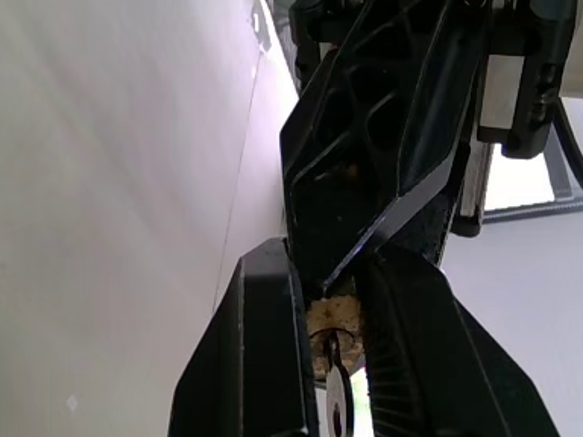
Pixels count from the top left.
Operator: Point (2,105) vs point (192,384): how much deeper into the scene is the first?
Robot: 14.3 cm
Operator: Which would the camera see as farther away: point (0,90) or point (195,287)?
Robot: point (195,287)
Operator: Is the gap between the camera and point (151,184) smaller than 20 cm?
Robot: no
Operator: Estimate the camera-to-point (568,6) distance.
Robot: 12.7 cm
